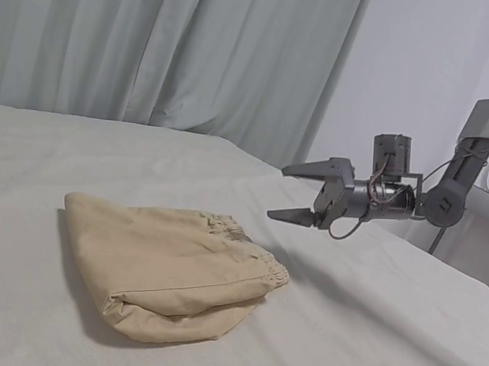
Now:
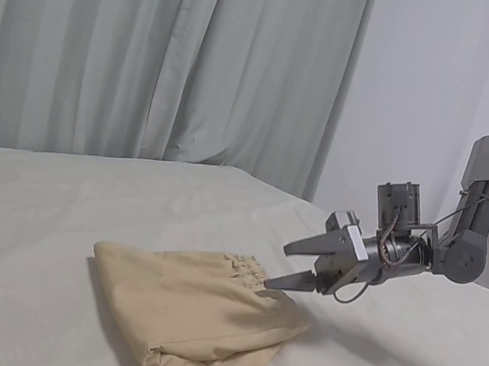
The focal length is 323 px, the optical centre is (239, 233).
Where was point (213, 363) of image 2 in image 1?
[181, 319]
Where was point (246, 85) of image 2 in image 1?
[238, 55]
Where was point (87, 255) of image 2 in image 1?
[58, 207]
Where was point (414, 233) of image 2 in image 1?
moved
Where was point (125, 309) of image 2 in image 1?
[90, 257]
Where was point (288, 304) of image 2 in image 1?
[265, 264]
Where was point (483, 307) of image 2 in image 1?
[462, 291]
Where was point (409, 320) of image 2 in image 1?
[389, 296]
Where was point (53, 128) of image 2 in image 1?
[37, 85]
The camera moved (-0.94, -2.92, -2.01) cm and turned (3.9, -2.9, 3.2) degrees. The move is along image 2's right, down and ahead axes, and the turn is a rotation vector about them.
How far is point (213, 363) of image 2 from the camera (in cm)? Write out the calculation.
Same point in image 1: (181, 319)
Lens distortion: too large to triangulate
Depth by eye ≈ 32.9 cm
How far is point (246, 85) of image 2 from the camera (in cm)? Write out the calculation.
Same point in image 1: (238, 55)
Lens distortion: too large to triangulate
Depth by eye ≈ 152.7 cm
